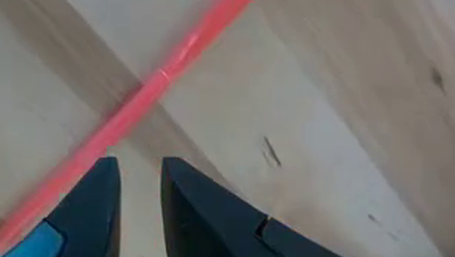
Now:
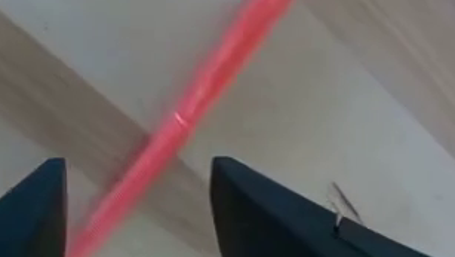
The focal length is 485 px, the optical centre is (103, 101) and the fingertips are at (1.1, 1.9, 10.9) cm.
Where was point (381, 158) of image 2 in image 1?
[300, 123]
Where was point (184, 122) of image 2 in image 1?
[167, 78]
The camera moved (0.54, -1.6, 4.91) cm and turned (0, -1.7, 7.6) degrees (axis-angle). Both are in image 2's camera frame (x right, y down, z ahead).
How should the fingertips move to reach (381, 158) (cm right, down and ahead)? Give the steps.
In image 1: (300, 123)
Lens distortion: small
Without the rotation = (300, 123) rotated by (0, 1.7, -7.6) degrees = (318, 96)
Parallax in x = 318 - 381 = -63 px
Pixels from centre = 318 - 103 = 215 px
Depth = (focal length * move right - pixels from centre * move ahead) / parallax = (485 * 0.54 - 215 * 4.91) / (-63) = (261.9 - 1055.65) / (-63) = -793.75 / (-63) = 12.6 cm
Right of the camera = (x - centre x) * depth / focal length = (381 - 103) * 12.6 / 485 = 7.2 cm
Down from the camera = (y - centre y) * depth / focal length = (158 - 101) * 12.6 / 485 = 1.5 cm
From the fingertips = (right, down, depth) - fingertips = (7.2, 1.5, 12.6) - (1.1, 1.9, 10.9) = (6.1, -0.4, 1.7) cm
Would closing now pinch that exact spot? no
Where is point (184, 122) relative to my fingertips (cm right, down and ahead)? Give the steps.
In image 1: (167, 78)
Lens distortion: small
Without the rotation = (167, 78) rotated by (0, 1.7, -7.6) degrees = (178, 69)
Parallax in y = 69 - 122 = -53 px
Pixels from centre = 69 - 101 = -32 px
Depth = (focal length * move down - pixels from centre * move ahead) / parallax = (485 * (-1.6) - (-32) * 4.91) / (-53) = (-776 - (-157.12)) / (-53) = -618.88 / (-53) = 11.7 cm
Right of the camera = (x - centre x) * depth / focal length = (184 - 103) * 11.7 / 485 = 2.0 cm
Down from the camera = (y - centre y) * depth / focal length = (122 - 101) * 11.7 / 485 = 0.5 cm
From the fingertips = (right, down, depth) - fingertips = (2.0, 0.5, 11.7) - (1.1, 1.9, 10.9) = (0.9, -1.4, 0.8) cm
Would closing now pinch that exact spot? maybe
